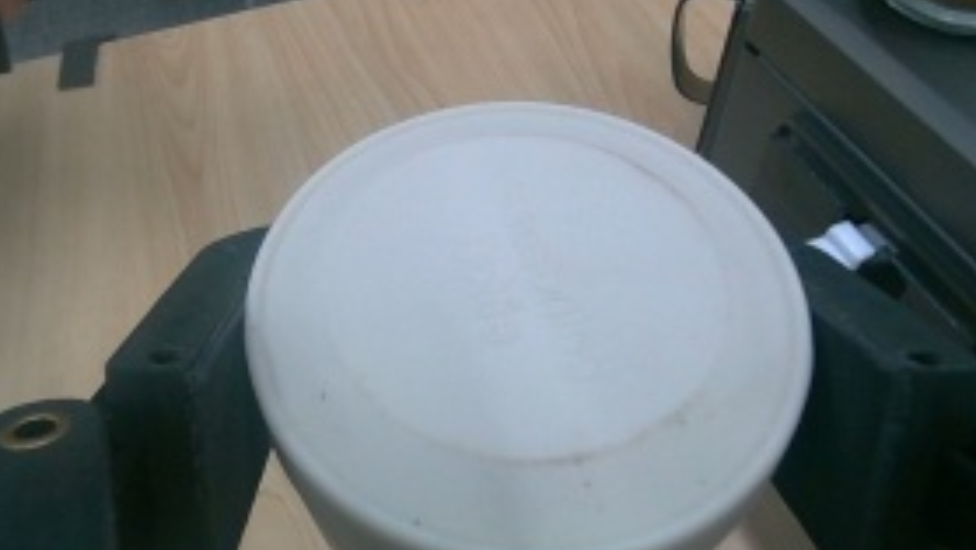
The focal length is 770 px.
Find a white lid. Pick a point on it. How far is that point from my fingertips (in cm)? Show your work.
Where the fingertips would meet: pixel (496, 273), depth ~ 11.2 cm
White lid: pixel (529, 334), depth ~ 8.0 cm
Forward = object depth - fingertip depth = 8.0 - 11.2 = -3.2 cm
Right of the fingertips ~ 0.1 cm
Down from the fingertips ~ 0.4 cm
Distance = sqrt(forward**2 + right**2 + down**2) = sqrt((-3.2)**2 + 0.1**2 + 0.4**2) = 3.2 cm
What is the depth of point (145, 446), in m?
0.072
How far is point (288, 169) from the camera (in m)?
0.453
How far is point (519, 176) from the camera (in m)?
0.094
